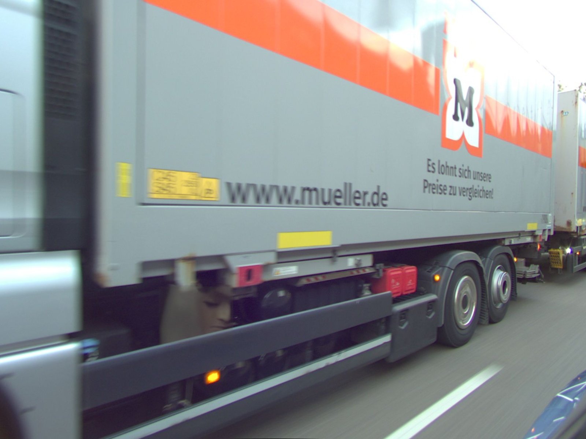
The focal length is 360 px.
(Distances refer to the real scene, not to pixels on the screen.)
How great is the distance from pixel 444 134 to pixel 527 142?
266 centimetres

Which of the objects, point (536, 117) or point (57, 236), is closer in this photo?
point (57, 236)

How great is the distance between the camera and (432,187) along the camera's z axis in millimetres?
3571

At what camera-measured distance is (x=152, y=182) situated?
177 centimetres

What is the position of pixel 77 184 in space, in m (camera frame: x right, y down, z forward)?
(-1.06, -0.17, 1.74)

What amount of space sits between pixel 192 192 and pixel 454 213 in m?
3.06

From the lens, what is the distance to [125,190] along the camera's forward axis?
62.7 inches

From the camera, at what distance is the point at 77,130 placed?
1.54m

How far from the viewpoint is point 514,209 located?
534cm

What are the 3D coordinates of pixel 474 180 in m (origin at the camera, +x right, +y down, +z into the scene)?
(2.09, -0.43, 4.27)

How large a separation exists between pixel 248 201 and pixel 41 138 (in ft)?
3.39

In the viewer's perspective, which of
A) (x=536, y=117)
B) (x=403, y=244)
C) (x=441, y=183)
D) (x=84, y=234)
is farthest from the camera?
(x=536, y=117)

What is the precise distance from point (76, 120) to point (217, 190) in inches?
27.9

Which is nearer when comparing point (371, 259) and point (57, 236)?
point (57, 236)

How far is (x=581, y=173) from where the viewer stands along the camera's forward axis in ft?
24.2

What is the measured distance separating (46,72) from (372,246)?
8.02 ft

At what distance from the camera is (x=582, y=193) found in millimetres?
7802

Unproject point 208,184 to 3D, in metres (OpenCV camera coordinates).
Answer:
(-0.43, -0.17, 1.83)

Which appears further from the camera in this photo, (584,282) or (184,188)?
(584,282)

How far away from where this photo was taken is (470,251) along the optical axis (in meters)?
4.36

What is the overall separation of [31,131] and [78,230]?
45 centimetres

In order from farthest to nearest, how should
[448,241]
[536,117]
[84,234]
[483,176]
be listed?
[536,117], [483,176], [448,241], [84,234]

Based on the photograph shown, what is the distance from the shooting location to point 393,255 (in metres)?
4.71
